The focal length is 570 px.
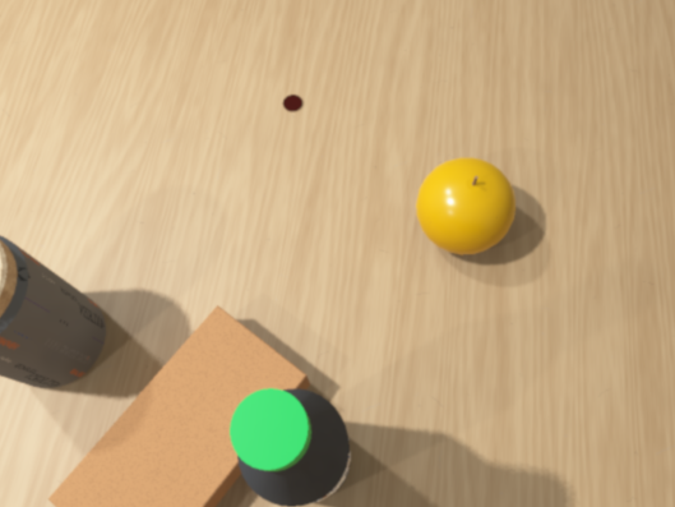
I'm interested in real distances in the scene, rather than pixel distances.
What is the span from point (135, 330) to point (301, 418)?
297 millimetres

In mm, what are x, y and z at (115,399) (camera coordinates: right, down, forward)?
(-177, 116, 451)

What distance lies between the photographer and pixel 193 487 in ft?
1.27

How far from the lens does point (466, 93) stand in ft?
1.82

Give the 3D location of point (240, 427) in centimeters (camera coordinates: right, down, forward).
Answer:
(-3.7, 6.7, 21.8)

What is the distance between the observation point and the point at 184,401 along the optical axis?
1.343 ft

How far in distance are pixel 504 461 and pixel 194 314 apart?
270mm

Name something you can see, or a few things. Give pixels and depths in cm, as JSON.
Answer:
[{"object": "box", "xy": [171, 450], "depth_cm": 39.7}, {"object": "bottle", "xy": [282, 439], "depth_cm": 21.5}]

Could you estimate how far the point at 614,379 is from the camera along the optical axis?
17.61 inches

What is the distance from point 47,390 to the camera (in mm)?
455

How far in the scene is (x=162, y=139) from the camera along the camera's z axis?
0.54m

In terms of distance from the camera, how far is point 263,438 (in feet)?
0.71

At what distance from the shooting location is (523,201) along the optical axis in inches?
20.04
